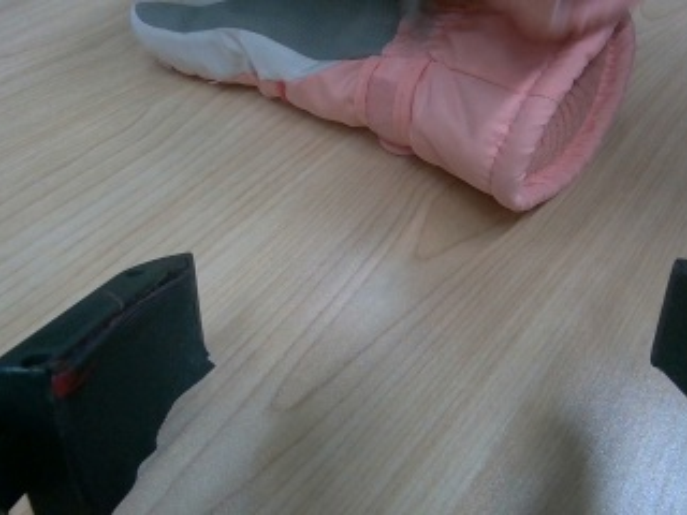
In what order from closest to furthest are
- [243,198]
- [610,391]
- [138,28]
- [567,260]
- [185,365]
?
[185,365] → [610,391] → [567,260] → [243,198] → [138,28]

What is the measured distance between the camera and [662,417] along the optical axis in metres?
0.105

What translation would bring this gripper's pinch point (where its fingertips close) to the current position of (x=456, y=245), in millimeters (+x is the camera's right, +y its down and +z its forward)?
(15, -11, 29)

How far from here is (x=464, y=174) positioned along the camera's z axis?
0.139m

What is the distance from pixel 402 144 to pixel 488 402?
3.51 inches

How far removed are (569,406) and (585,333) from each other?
0.021m

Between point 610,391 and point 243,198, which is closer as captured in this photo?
point 610,391

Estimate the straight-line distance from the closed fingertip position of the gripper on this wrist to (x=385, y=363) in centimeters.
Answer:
2.4

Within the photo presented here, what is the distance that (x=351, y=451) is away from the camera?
11.0 centimetres

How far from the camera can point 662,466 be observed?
10.0 cm

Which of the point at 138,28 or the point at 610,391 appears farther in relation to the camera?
the point at 138,28

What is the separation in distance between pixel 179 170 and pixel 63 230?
0.137 ft

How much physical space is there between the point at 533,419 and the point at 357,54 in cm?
12.6

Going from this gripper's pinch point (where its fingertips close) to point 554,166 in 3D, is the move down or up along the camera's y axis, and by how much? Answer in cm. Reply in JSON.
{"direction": "up", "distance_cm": 3.7}

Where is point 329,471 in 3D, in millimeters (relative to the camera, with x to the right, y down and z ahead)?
(-3, 49, 108)

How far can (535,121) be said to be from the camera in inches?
4.72

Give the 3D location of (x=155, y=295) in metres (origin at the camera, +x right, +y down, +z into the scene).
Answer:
(-0.030, 0.006, 0.077)

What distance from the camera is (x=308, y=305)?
0.441 feet

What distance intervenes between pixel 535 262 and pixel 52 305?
0.143m

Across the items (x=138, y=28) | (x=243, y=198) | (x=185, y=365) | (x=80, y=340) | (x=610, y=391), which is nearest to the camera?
(x=80, y=340)

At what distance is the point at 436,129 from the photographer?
0.138m

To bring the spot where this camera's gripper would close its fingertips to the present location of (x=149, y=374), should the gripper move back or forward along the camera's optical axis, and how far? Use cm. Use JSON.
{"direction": "back", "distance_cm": 3.6}

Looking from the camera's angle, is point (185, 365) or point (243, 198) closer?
point (185, 365)

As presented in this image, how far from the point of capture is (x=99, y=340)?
2.57 inches

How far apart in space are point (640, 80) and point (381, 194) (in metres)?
0.122

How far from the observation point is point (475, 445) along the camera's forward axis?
0.352 ft

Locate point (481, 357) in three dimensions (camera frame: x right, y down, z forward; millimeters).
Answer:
(36, 26, 120)
